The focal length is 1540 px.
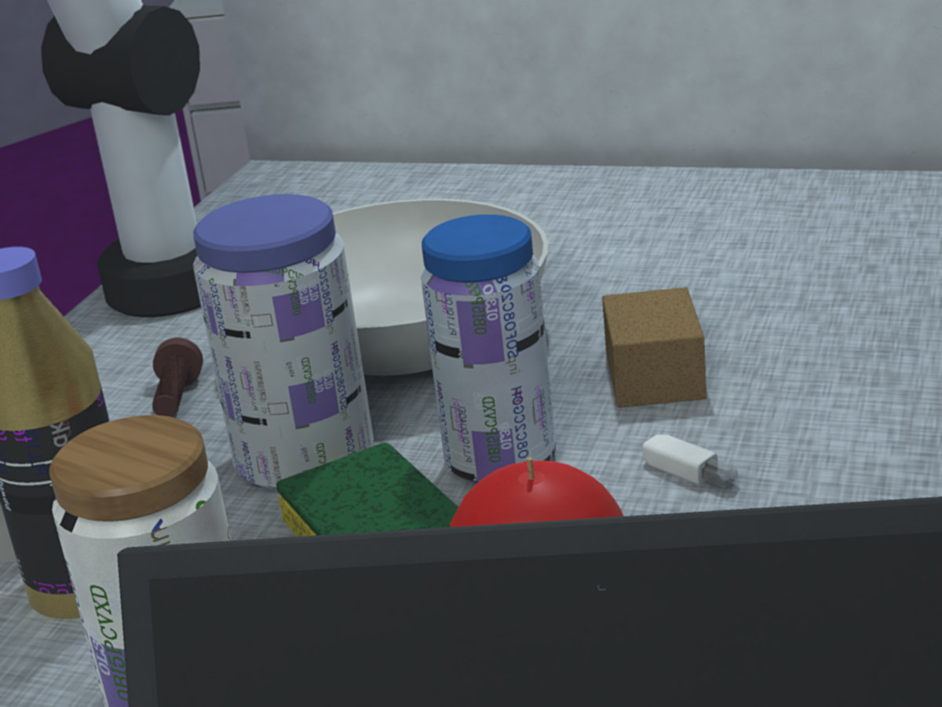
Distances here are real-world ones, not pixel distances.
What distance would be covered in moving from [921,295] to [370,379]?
0.353 meters

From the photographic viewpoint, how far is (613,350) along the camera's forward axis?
87.3 cm

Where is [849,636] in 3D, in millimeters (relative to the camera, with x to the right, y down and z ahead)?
(106, 79, 431)

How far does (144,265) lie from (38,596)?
0.353m

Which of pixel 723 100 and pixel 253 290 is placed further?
pixel 723 100

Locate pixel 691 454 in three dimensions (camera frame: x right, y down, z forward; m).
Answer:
(0.116, 0.053, 0.812)

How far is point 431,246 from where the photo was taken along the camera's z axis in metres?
0.782

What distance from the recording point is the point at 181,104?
3.385 feet

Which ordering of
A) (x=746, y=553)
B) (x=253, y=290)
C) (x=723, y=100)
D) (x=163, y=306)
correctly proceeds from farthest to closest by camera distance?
(x=723, y=100)
(x=163, y=306)
(x=253, y=290)
(x=746, y=553)

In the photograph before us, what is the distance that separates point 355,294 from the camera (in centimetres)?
104.0

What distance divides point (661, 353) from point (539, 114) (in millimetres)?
437

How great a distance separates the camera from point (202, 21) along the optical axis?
7.265ft

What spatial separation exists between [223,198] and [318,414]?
0.488 m

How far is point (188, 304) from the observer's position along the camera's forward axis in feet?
3.502

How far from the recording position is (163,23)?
1005mm

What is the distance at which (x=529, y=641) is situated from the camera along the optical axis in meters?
0.439

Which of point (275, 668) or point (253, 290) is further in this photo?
point (253, 290)
